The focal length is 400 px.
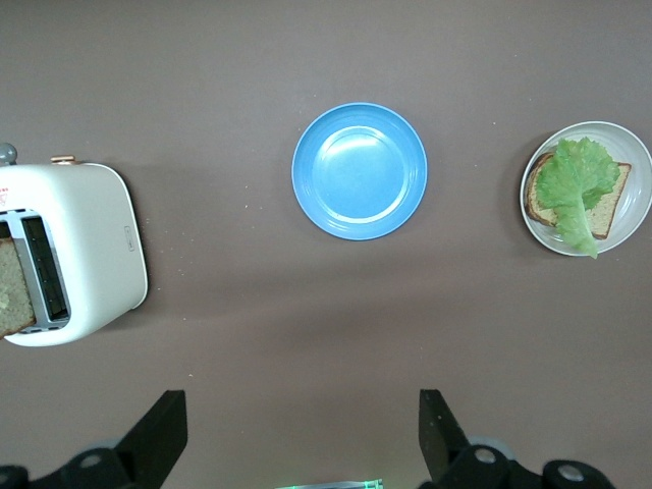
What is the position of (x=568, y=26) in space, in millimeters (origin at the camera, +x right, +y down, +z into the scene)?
(341, -316, 558)

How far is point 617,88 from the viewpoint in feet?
1.88

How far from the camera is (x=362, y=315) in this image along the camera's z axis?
0.64 m

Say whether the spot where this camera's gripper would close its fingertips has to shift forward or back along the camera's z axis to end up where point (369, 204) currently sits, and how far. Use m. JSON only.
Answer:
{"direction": "forward", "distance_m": 0.439}

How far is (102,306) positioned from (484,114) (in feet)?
1.95

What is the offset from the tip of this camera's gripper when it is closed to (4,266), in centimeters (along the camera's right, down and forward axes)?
(-36.4, -4.2, 28.7)

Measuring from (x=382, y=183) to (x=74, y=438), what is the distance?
693 mm

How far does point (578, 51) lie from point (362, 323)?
0.51 m

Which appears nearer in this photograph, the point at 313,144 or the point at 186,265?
the point at 313,144

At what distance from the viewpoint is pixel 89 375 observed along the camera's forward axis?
2.198 ft

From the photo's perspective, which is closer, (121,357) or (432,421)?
(432,421)

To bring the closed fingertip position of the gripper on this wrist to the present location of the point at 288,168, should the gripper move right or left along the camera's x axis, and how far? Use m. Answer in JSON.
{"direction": "left", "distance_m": 0.051}

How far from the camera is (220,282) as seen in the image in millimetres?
636

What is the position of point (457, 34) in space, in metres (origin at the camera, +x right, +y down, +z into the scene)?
(0.184, -0.308, 0.562)

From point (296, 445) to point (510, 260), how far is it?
1.576 feet

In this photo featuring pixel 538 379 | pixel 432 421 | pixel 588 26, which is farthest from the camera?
pixel 538 379

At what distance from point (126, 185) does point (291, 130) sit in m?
0.27

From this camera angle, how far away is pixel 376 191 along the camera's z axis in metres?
0.60

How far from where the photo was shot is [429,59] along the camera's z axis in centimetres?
56.9

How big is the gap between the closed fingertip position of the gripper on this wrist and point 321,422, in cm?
56.9

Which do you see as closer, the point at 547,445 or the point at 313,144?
the point at 313,144

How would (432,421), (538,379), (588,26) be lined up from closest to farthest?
(432,421)
(588,26)
(538,379)

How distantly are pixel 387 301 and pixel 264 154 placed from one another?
11.83 inches

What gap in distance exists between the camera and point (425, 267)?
627mm

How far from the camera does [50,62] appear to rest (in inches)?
22.62

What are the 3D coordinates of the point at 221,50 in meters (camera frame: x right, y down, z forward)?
(-0.156, -0.288, 0.569)

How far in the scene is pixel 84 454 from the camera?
10.4 centimetres
